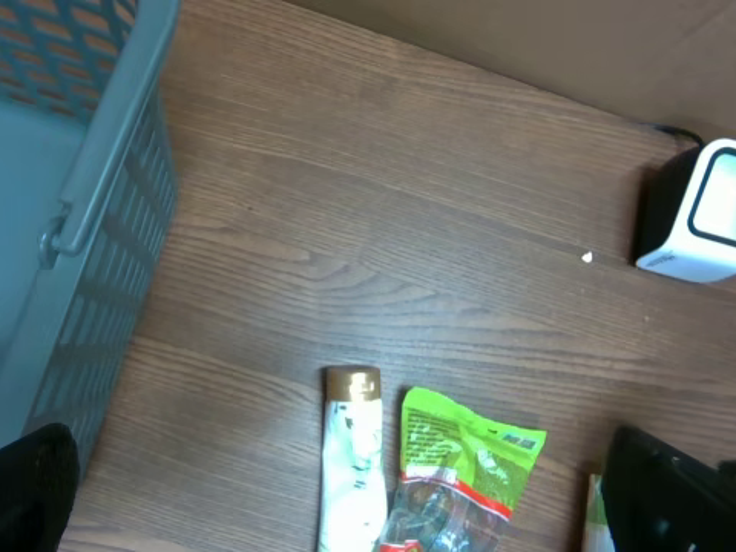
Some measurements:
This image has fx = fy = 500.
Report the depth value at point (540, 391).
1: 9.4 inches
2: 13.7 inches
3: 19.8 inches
3
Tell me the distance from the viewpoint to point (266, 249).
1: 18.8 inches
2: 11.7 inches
1
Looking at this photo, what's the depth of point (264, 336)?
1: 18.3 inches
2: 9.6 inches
1
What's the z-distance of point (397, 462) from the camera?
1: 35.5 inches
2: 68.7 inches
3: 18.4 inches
3
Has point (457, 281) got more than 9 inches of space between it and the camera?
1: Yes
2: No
1
